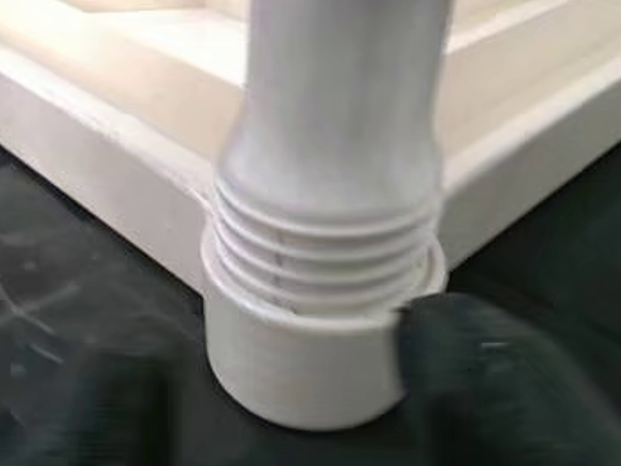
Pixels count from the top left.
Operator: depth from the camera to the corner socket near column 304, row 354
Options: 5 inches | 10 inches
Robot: 5 inches
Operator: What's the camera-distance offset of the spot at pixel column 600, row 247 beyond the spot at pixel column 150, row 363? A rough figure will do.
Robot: 5 inches.
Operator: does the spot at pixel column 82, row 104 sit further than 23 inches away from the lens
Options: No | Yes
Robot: No
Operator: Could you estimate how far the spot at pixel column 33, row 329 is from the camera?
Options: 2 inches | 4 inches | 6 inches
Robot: 6 inches
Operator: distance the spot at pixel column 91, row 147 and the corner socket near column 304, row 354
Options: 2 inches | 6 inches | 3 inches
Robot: 3 inches
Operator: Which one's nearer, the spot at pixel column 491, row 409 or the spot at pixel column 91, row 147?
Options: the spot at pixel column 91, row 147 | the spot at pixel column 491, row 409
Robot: the spot at pixel column 491, row 409
